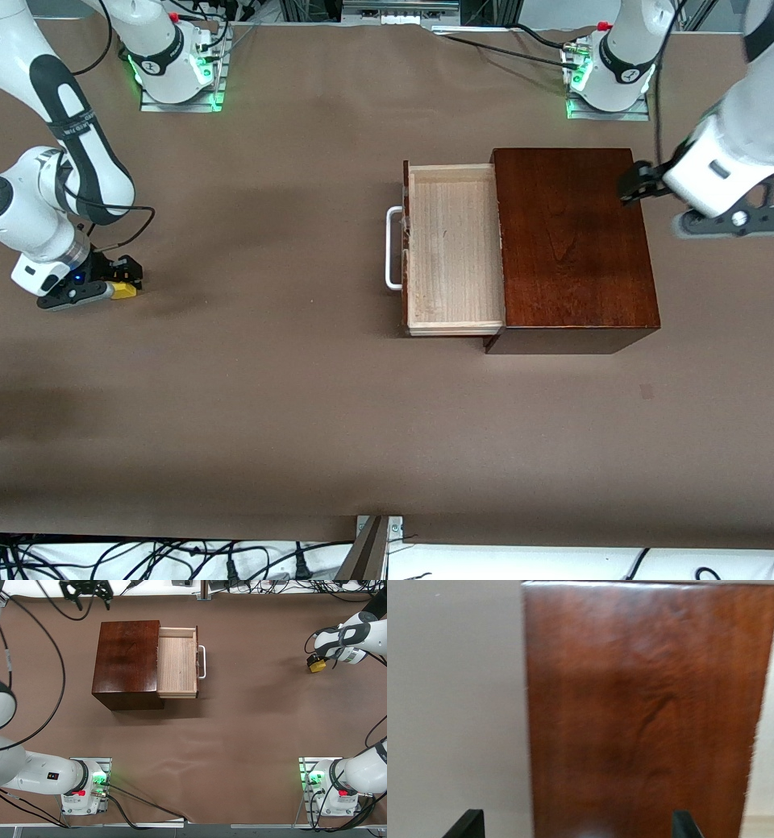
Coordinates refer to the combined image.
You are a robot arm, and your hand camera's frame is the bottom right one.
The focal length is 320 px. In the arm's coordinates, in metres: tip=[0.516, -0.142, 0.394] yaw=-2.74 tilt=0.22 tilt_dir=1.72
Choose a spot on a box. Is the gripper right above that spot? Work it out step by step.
Box: pixel (645, 714)
Spot straight below the gripper: (599, 704)
Gap right in the image: about 0.050 m
Gap up in the image: about -0.010 m
Image right, in the arm's axes = (cos(yaw), sin(yaw)) = (cos(-2.74), sin(-2.74)) = (-0.920, -0.391)
Image up, in the arm's axes = (-sin(yaw), cos(yaw)) = (0.391, -0.920)
Move = gap right * image right + gap up * image up = 0.050 * (-0.920, -0.391) + (-0.010) * (0.391, -0.920) = (-0.050, -0.010) m
Goal = tip + move = (0.516, -0.142) + (-0.050, -0.010) = (0.466, -0.152) m
Length of the move = sqrt((-0.050)^2 + (-0.010)^2) = 0.051 m
Lined up (within 0.02 m)? 0.051 >= 0.02, so no
